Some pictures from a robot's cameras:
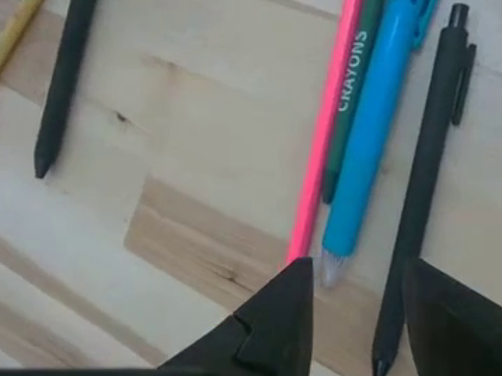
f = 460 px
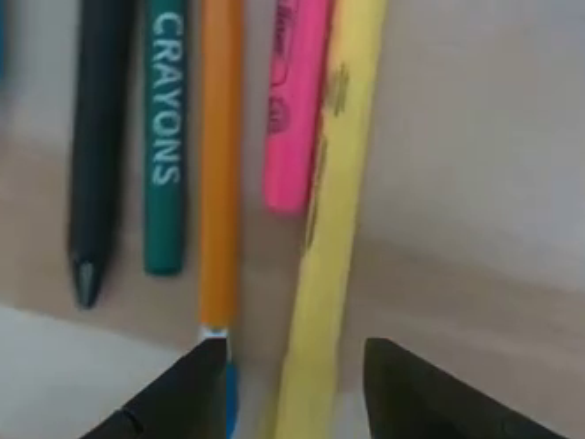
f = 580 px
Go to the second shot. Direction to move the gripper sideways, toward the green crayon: left.
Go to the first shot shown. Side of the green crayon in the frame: right.
